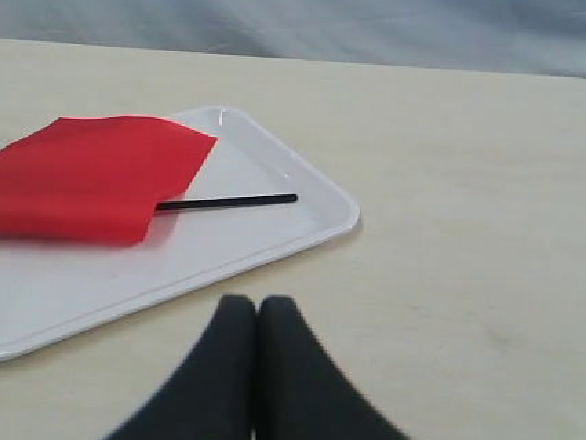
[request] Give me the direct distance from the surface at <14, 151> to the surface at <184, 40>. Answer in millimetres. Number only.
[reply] 800
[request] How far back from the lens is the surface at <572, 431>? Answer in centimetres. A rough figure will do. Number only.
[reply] 34
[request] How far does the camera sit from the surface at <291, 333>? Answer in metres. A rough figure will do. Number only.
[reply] 0.10
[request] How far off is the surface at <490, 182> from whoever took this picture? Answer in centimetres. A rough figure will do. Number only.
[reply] 51
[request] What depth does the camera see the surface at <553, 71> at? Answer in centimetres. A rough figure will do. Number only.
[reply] 124
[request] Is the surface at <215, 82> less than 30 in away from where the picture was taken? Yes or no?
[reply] yes
